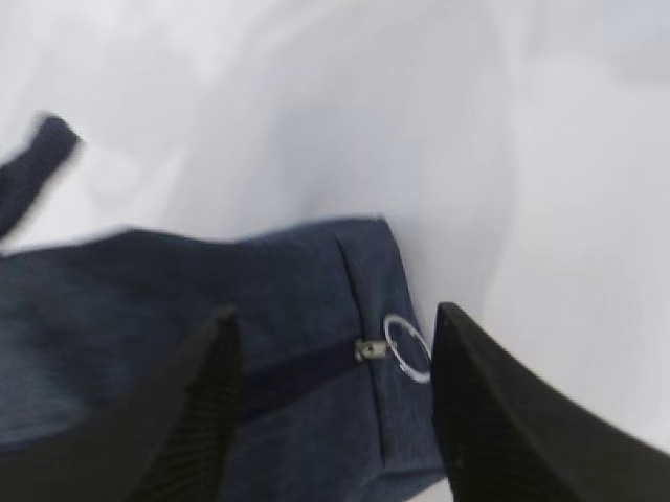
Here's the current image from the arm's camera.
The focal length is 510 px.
Query: Give the depth of the spot at pixel (2,135) relative to the camera.
Result: About 539 mm.
Query: Quick check: how far is the spot at pixel (356,78) from the spot at pixel (506,139)?
Result: About 103 mm.
Query: Depth of the spot at pixel (506,139) from the viewer?
Result: About 267 mm.
Query: How much greater is the camera distance to the spot at pixel (356,78) than to the spot at pixel (492,179)?
Result: About 51 mm.
Query: Please compare the spot at pixel (37,423) and the spot at pixel (46,167) and say which is nearer to the camera.
Result: The spot at pixel (37,423).
Query: What's the depth to the spot at pixel (107,80)?
Result: About 457 mm.
Query: what's the real distance the spot at pixel (46,167) to the spot at pixel (107,80)
Result: About 309 mm.
